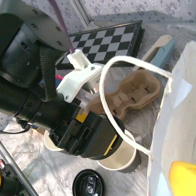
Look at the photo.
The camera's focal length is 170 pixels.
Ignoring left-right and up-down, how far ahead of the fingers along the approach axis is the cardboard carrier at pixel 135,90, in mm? 406 mm
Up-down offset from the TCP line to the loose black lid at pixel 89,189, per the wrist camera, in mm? down 300 mm
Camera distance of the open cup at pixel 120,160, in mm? 437 mm
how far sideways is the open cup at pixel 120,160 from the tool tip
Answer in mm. right 94 mm
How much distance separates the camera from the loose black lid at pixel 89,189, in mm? 426 mm
